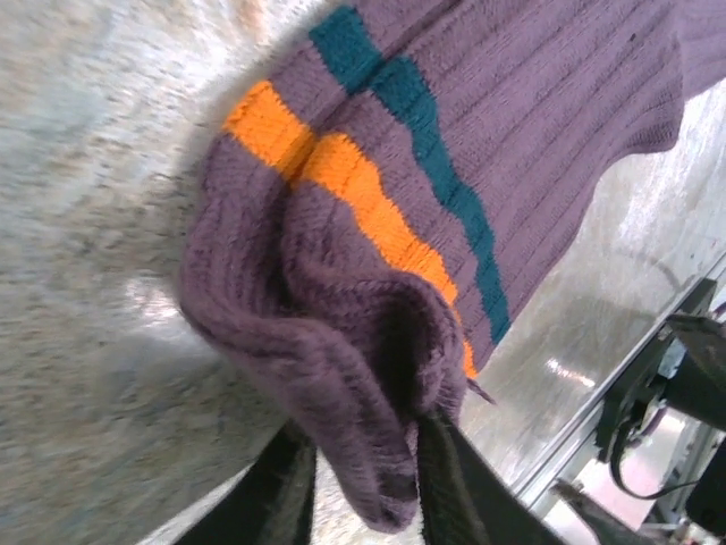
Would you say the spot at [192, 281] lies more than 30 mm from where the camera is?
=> yes
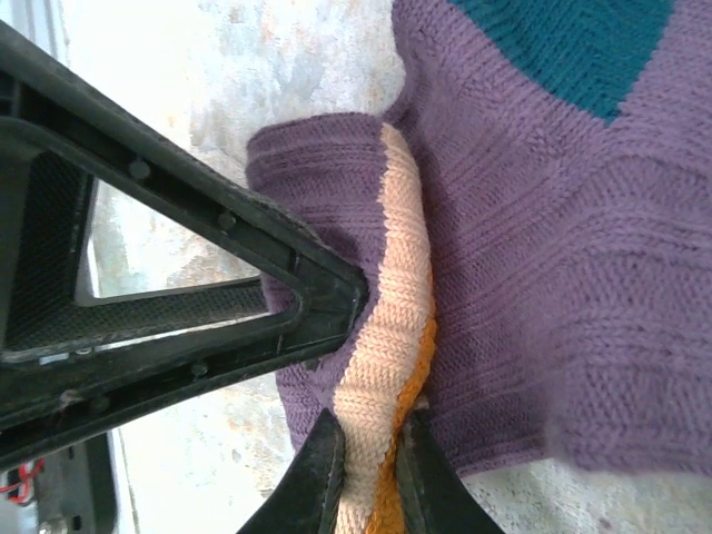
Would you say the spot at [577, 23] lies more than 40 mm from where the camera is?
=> yes
